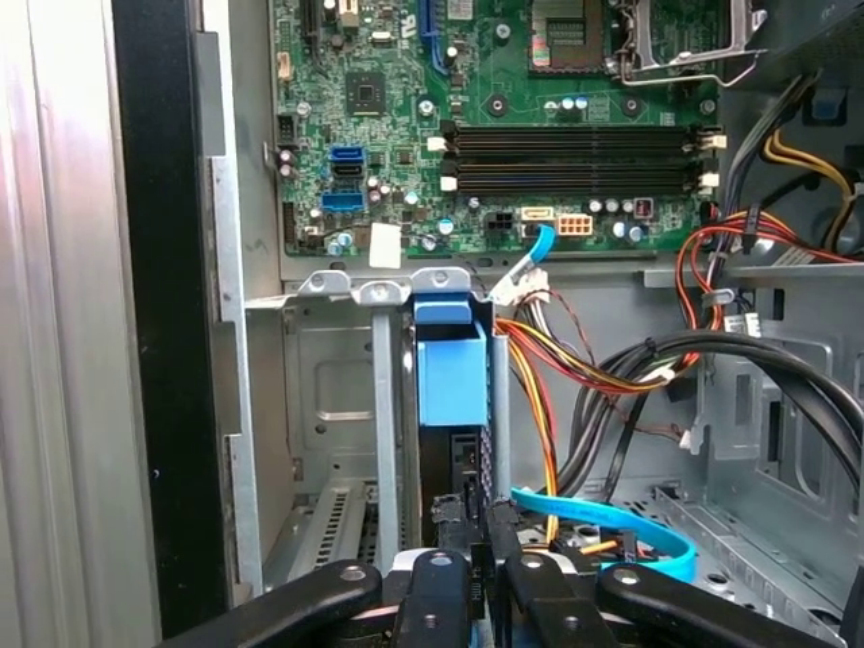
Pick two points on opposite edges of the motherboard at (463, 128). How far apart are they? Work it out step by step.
True size ≈ 24.0 cm
Endpoints: (277, 128), (716, 128)
Apparent size = 716 - 277 = 439 px
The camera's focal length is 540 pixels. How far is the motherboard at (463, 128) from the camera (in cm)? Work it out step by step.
Depth = focal length * true size / apparent size = 540 * 24.0 / 439 = 29.5 cm
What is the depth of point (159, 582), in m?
0.147
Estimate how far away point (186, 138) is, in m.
0.136
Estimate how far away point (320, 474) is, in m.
0.321
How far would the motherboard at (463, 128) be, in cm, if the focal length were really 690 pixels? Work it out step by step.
Depth = focal length * true size / apparent size = 690 * 24.0 / 439 = 37.7 cm
